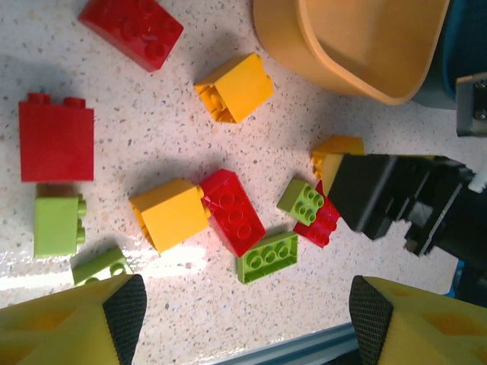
Suppose a coordinate system puts the yellow block seen at (169, 215) at a lower x than the lime brick seen at (268, 256). Toward which image side, right or left, does x increase?
Right.

If the camera's view of one object were obstructed by the other after lining them up, which would be getting obstructed, the yellow block seen at (169, 215) or the lime brick seen at (268, 256)?
The lime brick.

Is pulling the lime brick seen at (268, 256) to the left in the photo a way to move it away from the yellow block seen at (169, 215)?
No.

Sorting items by how far they are from the camera, farthest first, does the lime brick seen at (268, 256) come after the yellow block seen at (169, 215)?
No.

